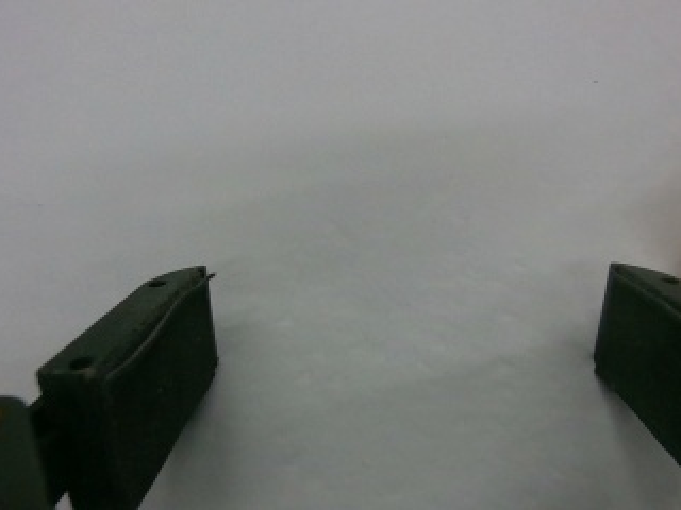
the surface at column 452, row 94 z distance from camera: 13.8 cm.
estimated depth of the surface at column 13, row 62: 15.2 cm.
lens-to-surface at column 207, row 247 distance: 11.6 cm.
